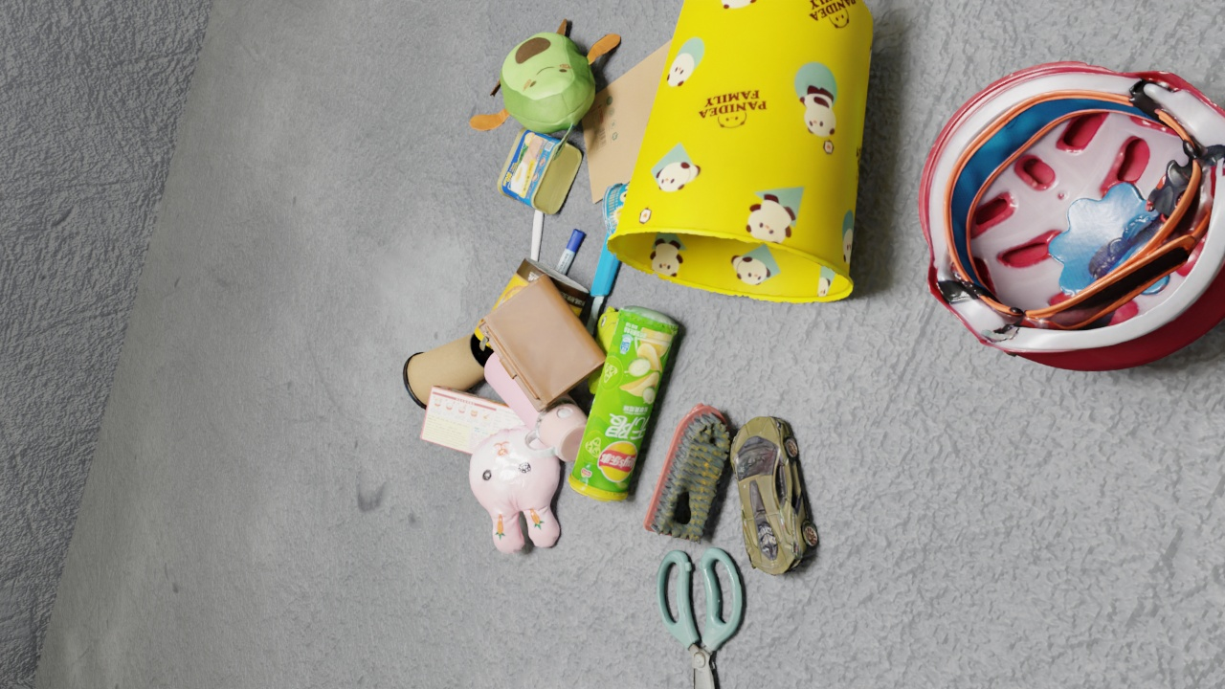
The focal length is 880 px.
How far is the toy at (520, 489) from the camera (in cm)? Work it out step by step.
Edge pixels: (514, 427), (514, 553)
Actual size: about 15.9 cm
Apparent size = 553 - 427 = 126 px
Depth = focal length * actual size / apparent size = 880 * 15.9 / 126 = 111.0 cm
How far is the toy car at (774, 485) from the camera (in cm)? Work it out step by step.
Edge pixels: (754, 418), (788, 571)
Actual size: about 15.6 cm
Apparent size = sqrt((788 - 754)^2 + (571 - 418)^2) = 157 px
Depth = focal length * actual size / apparent size = 880 * 15.6 / 157 = 87.4 cm
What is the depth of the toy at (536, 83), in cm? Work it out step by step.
Edge pixels: (470, 125), (619, 36)
Actual size: about 22.9 cm
Apparent size = sqrt((619 - 470)^2 + (125 - 36)^2) = 174 px
Depth = focal length * actual size / apparent size = 880 * 22.9 / 174 = 115.8 cm
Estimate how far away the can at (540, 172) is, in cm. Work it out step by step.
Edge pixels: (554, 137), (524, 204)
Actual size: about 9.9 cm
Apparent size = sqrt((554 - 524)^2 + (204 - 137)^2) = 73 px
Depth = focal length * actual size / apparent size = 880 * 9.9 / 73 = 119.3 cm
